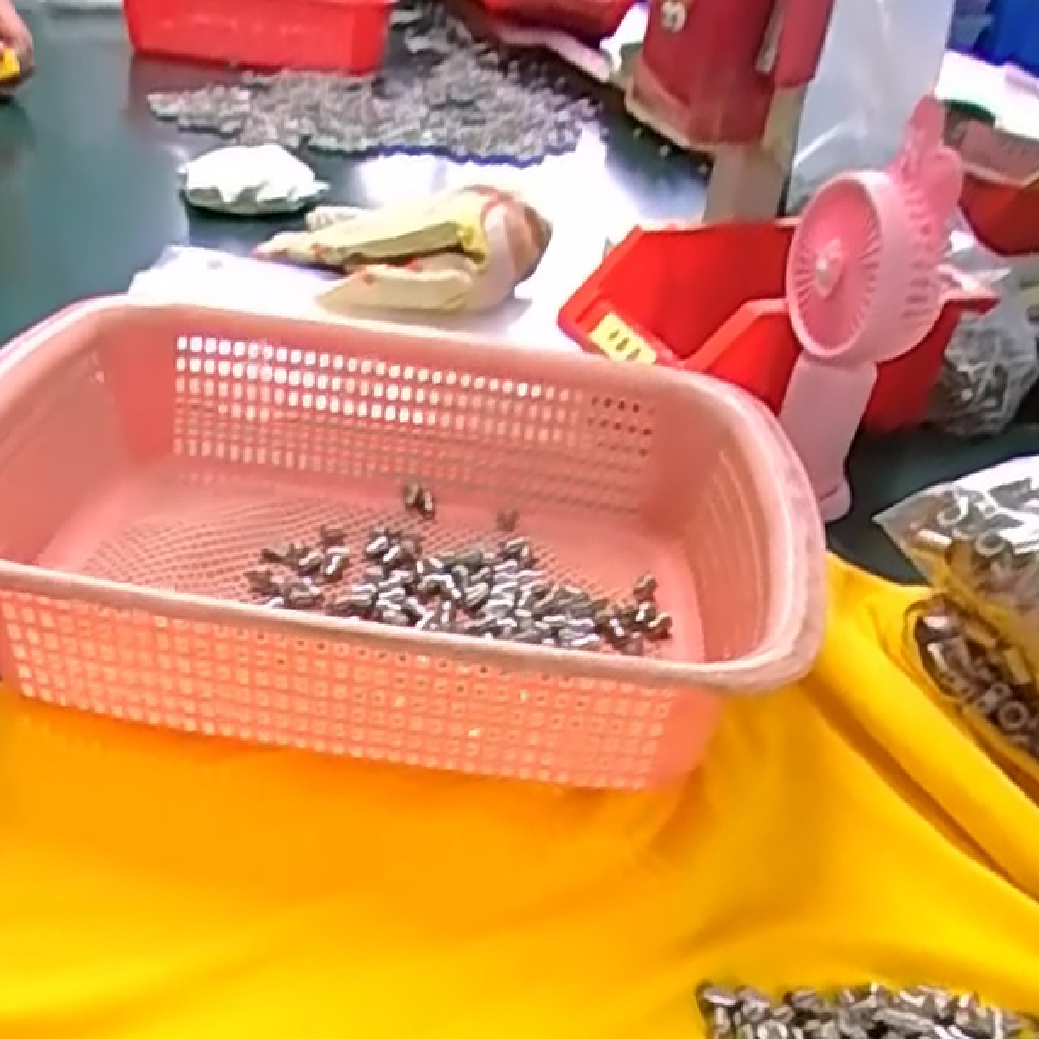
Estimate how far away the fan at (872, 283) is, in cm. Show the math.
Edges: (930, 97), (827, 521)
Physical size: about 19.1 cm
Apparent size = sqrt((930 - 827)^2 + (521 - 97)^2) = 436 px
Focal length: about 1190 px
Distance = focal length * physical size / apparent size = 1190 * 19.1 / 436 = 52.1 cm
